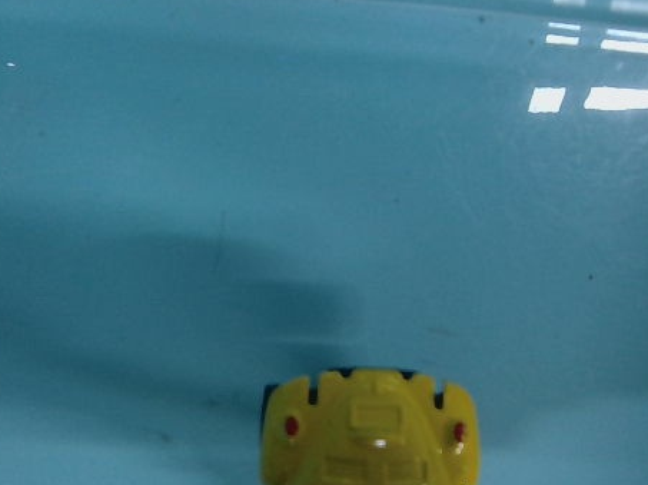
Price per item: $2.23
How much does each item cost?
Each item costs $2.23.
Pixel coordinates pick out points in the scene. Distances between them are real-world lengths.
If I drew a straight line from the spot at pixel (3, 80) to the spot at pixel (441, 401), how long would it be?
Roughly 13.0cm in a straight line.
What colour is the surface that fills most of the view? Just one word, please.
Blue
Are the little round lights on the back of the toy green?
No, they're red.
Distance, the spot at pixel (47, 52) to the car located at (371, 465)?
Somewhere around 12.1cm.
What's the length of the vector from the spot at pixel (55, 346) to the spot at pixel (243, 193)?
My estimate is 7.2cm.
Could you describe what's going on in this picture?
A yellow toy car with small red lights sits at the bottom edge of the view on a smooth, shiny blue surface. Bright white reflections show in the upper right, and soft shadows fall across the left side. A few small dark specks and marks are scattered over the surface.
